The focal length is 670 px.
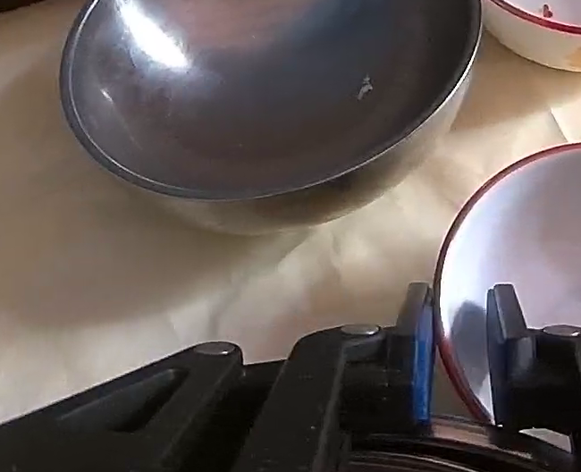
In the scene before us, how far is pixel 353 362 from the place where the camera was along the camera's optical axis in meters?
0.10

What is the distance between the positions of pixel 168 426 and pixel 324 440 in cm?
1.9

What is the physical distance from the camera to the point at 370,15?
0.662ft

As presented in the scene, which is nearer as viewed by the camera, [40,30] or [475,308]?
[475,308]

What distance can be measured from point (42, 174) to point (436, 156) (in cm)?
14.0

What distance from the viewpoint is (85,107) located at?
7.14 inches

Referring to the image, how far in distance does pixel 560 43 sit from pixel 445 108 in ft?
0.19

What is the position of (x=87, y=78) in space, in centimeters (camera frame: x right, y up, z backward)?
(-6.2, 4.4, -18.9)

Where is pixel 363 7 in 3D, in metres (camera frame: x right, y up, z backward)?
(0.022, 0.072, -0.203)

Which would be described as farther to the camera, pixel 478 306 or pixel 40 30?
pixel 40 30

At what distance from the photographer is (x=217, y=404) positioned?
0.289 ft

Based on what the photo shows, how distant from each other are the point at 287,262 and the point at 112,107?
0.223ft

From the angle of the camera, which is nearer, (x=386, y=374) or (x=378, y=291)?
(x=386, y=374)

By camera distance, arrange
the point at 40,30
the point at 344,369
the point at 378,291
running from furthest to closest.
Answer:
1. the point at 40,30
2. the point at 378,291
3. the point at 344,369

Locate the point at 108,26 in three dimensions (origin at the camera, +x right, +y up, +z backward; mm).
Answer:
(-60, 63, -199)

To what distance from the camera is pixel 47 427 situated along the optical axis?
0.08 m

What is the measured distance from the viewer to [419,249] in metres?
0.19

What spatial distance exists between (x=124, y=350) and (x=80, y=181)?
6.6 cm

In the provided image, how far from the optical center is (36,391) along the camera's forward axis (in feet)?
0.62

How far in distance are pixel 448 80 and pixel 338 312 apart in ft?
0.23

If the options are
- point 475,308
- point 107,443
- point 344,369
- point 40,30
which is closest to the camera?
point 107,443

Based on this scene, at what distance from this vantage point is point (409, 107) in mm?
189

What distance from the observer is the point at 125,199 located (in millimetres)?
219
